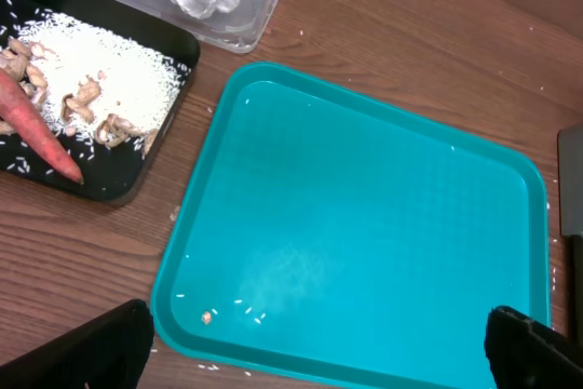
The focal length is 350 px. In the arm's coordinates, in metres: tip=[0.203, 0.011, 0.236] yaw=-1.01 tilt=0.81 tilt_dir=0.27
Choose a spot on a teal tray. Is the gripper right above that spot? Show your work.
Teal tray: pixel (361, 225)
Where the gripper would land: (241, 312)
Offset right in the picture ≈ 0.117 m
Offset up in the picture ≈ 0.089 m
Picture right, in the arm's axes = (cos(yaw), sin(yaw)) = (cos(-1.01), sin(-1.01)) = (0.532, -0.847)
Picture up, in the arm's axes = (-sin(yaw), cos(yaw)) = (0.847, 0.532)
Move = offset right × picture right + offset up × picture up = 0.117 × (0.532, -0.847) + 0.089 × (0.847, 0.532) = (0.138, -0.052) m
New position = tip + move = (0.203, 0.011) + (0.138, -0.052) = (0.341, -0.041) m
Distance to move = √(0.138² + (-0.052)²) = 0.147 m
Lined up (within 0.02 m)? 0.147 ≥ 0.02, so no
